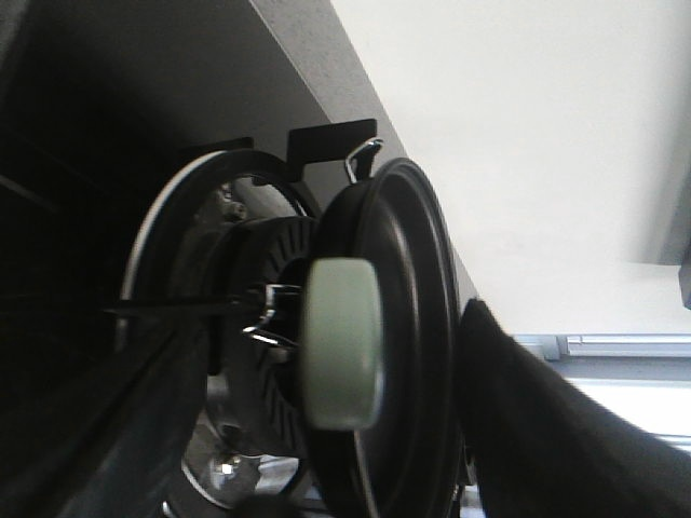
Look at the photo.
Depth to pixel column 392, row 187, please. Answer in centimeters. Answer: About 25.2 centimeters.
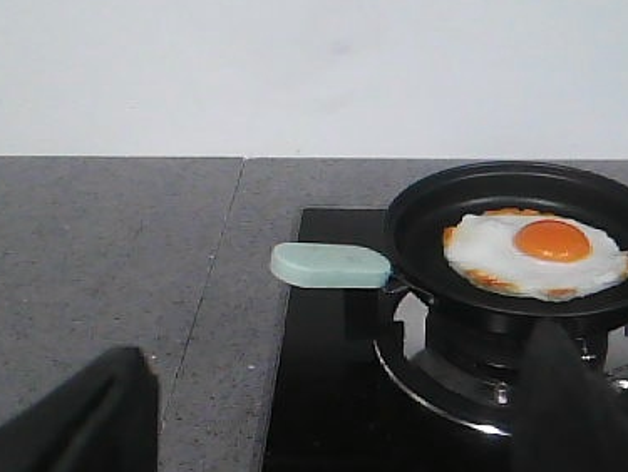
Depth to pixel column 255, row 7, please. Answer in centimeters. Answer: About 69.0 centimeters.
